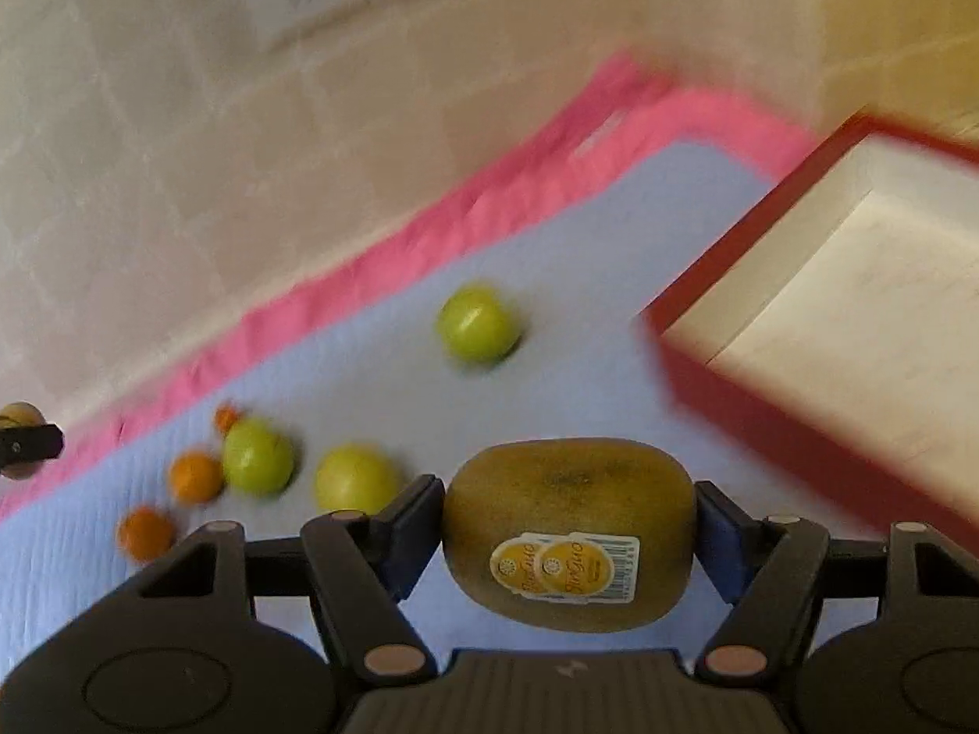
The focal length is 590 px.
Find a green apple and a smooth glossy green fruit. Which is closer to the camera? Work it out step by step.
Green apple: pixel (481, 330), depth ≈ 34.2 cm
Smooth glossy green fruit: pixel (360, 478), depth ≈ 27.5 cm
Compare the depths: 27.5 < 34.2
Closer: smooth glossy green fruit
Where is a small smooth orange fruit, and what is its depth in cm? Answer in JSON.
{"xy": [195, 478], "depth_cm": 31.5}
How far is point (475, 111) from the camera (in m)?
0.454
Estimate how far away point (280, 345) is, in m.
0.420
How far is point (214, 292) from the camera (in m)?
0.439
